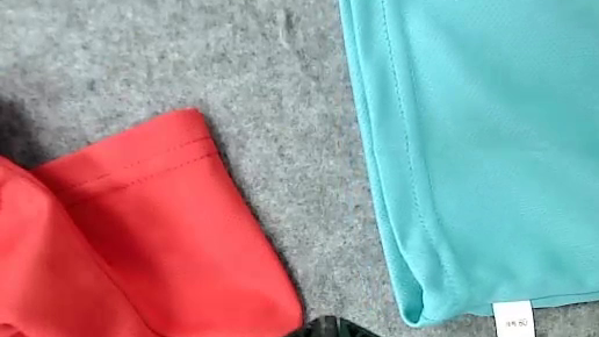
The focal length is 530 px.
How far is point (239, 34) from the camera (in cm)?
19.5
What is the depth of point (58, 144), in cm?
20.2
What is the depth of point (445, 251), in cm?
20.4
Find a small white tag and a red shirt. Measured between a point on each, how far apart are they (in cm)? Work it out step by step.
Small white tag: at (513, 324), depth: about 21.2 cm
Red shirt: at (129, 252), depth: about 20.4 cm
Gap across the image: about 15.3 cm
Depth gap = 21.2 - 20.4 = 0.8 cm
Distance = sqrt(gap across the image^2 + depth gap^2) = sqrt(15.3^2 + 0.8^2) = 15.3 cm
